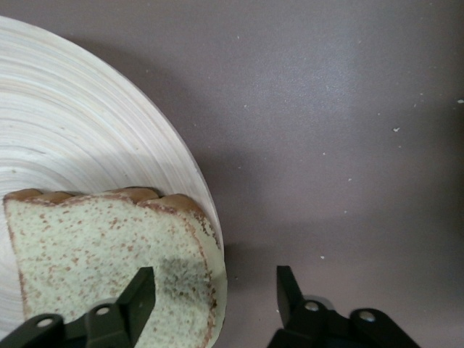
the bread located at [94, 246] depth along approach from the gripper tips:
13 mm.
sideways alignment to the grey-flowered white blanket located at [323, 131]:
Not in frame.
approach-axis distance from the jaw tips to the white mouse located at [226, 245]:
No white mouse in this image.
